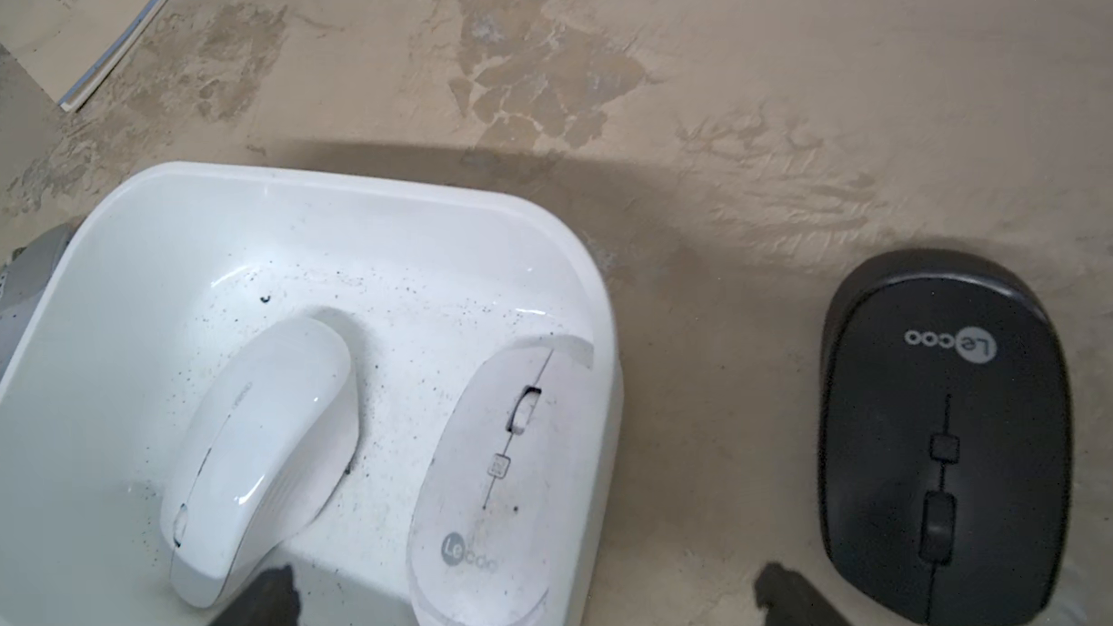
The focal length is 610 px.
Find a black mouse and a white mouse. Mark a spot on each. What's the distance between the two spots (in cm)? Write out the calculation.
Black mouse: at (947, 389), depth ≈ 16.5 cm
White mouse: at (274, 431), depth ≈ 24.0 cm
Difference in the image plane ≈ 21.5 cm
Depth difference = 24.0 - 16.5 = 7.5 cm
Straight-line distance = sqrt(difference in the image plane^2 + depth difference^2) = sqrt(21.5^2 + 7.5^2) = 22.8 cm
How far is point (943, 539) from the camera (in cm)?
16.1
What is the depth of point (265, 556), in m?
0.254
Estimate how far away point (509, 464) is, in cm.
20.2
